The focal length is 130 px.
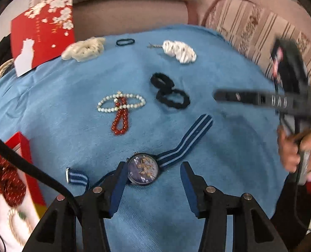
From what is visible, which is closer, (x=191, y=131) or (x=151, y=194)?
(x=151, y=194)

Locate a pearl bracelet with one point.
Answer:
[122, 100]

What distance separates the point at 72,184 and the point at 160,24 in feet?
2.12

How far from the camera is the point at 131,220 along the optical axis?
11.4 centimetres

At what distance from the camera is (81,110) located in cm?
18.3

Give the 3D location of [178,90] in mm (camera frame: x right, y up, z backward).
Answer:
(42, 66, -226)

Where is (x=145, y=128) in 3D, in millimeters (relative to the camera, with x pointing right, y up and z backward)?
(-15, -3, -183)

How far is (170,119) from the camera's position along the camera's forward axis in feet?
0.65

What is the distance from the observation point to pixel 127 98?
8.19 inches

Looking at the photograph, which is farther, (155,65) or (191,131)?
(155,65)

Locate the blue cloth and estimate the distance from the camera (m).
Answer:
(229, 142), 0.187 m

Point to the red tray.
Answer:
[31,182]

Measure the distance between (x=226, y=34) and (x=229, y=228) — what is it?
768 mm

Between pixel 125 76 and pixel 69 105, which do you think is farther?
pixel 125 76

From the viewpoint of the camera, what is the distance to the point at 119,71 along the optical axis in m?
0.24

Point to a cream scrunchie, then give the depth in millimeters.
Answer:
(84, 49), 252 millimeters

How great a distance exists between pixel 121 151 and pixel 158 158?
0.155 feet

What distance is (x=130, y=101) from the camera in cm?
20.5

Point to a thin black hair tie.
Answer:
(125, 41)

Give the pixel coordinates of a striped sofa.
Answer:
[250,33]

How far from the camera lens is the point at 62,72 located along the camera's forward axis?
0.23 metres

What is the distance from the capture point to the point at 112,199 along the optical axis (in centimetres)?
6.8

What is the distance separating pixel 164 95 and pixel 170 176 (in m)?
0.14
